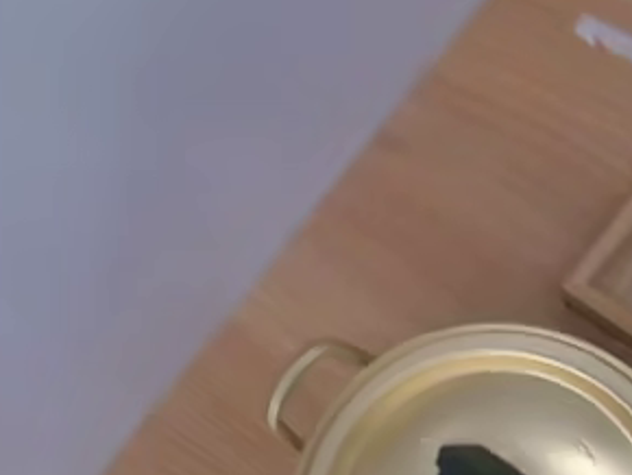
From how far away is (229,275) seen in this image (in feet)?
1.55

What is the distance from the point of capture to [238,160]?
422 mm

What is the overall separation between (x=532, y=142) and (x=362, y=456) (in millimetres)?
197

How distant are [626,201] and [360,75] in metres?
0.15

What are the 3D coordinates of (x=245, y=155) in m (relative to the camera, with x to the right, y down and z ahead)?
(-0.035, -0.040, 0.425)

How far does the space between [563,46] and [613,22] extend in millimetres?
28

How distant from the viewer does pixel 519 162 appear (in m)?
0.46

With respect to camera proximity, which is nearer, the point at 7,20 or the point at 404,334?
the point at 7,20

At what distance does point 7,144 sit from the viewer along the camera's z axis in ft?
1.04

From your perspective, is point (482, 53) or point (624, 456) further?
point (482, 53)

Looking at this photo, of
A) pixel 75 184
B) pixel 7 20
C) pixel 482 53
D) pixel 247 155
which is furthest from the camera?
pixel 482 53

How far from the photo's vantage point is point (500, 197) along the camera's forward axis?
0.45 metres

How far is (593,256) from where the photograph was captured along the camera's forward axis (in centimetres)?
40.2

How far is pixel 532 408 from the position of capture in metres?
0.34

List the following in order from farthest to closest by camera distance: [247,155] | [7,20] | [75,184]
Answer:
[247,155]
[75,184]
[7,20]

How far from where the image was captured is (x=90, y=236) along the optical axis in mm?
376

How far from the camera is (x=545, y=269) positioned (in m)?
0.43

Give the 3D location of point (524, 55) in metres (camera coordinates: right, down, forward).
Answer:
(0.115, -0.100, 0.479)

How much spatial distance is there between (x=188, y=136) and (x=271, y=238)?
0.358ft

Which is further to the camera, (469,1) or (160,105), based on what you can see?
(469,1)

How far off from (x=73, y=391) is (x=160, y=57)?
0.597ft

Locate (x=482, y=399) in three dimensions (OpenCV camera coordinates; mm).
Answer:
(70, 68, 353)

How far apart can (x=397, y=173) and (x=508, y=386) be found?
16.7 cm
